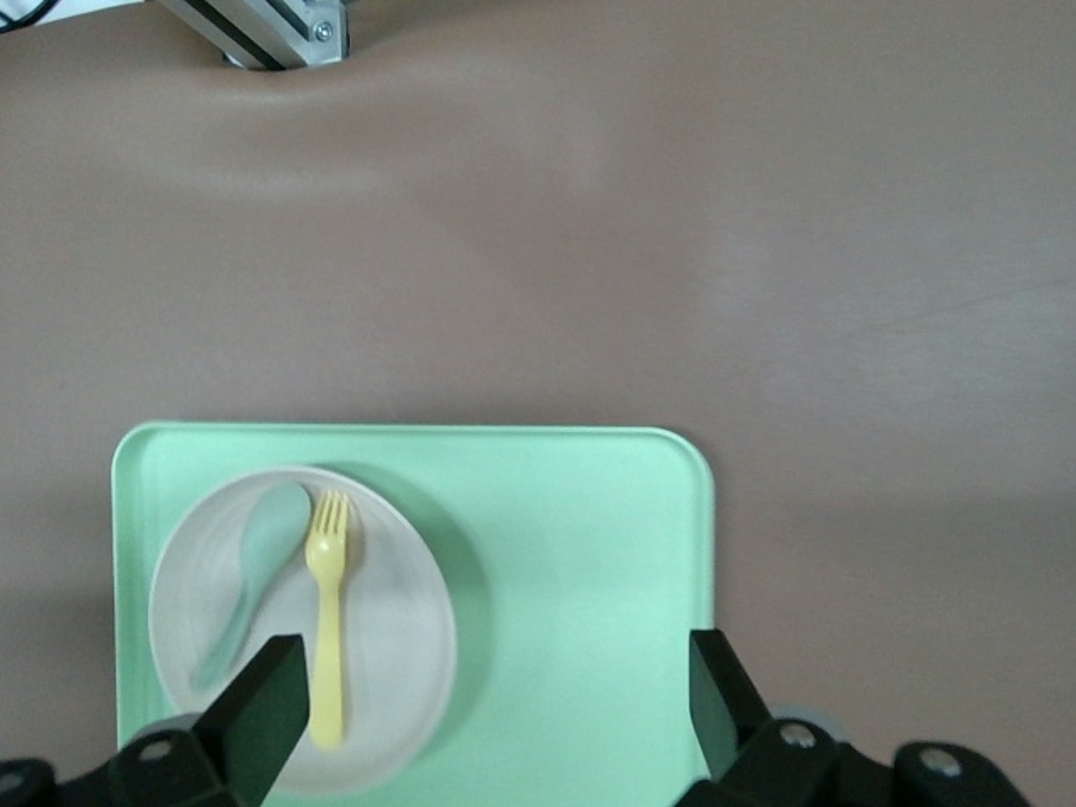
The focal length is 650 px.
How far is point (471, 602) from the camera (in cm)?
38.9
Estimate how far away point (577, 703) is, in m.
0.380
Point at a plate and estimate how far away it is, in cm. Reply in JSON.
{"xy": [397, 629], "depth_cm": 39.5}
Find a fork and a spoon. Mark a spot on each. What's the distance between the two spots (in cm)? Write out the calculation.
Fork: pixel (327, 538), depth: about 38.5 cm
Spoon: pixel (274, 530), depth: about 37.8 cm
Difference in the image plane: about 2.9 cm
Depth difference = 38.5 - 37.8 = 0.7 cm
Distance = sqrt(difference in the image plane^2 + depth difference^2) = sqrt(2.9^2 + 0.7^2) = 3.0 cm
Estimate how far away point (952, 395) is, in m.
0.342
